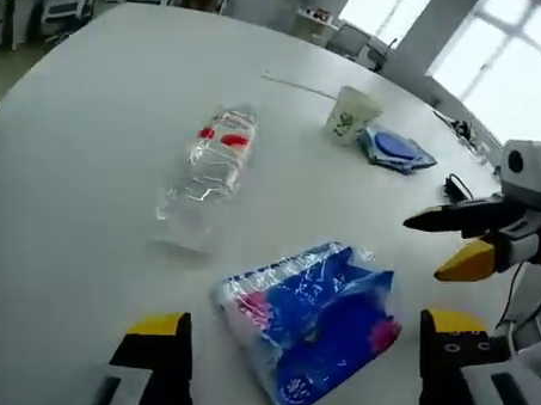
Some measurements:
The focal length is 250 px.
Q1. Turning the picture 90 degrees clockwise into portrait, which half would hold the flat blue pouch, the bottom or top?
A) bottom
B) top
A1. A

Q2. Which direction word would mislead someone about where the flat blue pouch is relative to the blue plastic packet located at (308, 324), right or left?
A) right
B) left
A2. B

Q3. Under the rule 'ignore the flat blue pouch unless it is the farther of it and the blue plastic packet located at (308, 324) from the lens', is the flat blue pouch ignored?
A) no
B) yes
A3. A

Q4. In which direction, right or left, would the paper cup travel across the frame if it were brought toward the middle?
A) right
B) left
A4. B

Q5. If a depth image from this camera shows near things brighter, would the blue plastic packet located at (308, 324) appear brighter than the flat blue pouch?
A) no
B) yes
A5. B

